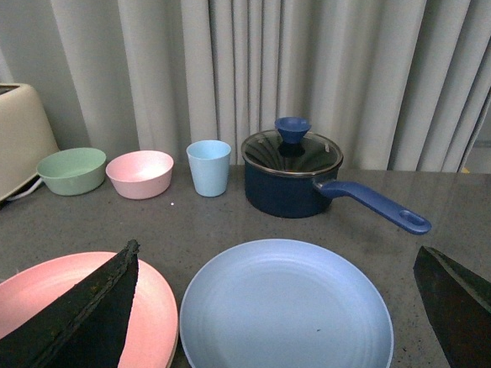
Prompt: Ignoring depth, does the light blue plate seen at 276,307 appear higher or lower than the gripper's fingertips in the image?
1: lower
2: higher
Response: 1: lower

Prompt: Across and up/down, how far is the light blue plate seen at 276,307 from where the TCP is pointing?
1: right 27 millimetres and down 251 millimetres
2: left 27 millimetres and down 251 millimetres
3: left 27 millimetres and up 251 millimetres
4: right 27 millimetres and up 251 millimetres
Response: 1: right 27 millimetres and down 251 millimetres

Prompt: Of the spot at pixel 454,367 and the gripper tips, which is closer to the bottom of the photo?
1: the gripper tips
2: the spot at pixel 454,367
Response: 2: the spot at pixel 454,367

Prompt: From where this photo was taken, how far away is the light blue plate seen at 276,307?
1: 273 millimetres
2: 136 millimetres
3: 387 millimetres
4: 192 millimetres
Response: 3: 387 millimetres

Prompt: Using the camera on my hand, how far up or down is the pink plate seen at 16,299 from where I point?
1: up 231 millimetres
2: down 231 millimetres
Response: 2: down 231 millimetres

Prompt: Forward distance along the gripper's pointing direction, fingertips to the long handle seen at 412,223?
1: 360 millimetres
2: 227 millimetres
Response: 2: 227 millimetres

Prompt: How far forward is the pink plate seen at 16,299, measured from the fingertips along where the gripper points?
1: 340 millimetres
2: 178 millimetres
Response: 2: 178 millimetres

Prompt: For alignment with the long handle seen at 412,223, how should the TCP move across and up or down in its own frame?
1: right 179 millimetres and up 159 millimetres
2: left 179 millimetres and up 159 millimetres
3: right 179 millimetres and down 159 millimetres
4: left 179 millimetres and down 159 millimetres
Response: 3: right 179 millimetres and down 159 millimetres

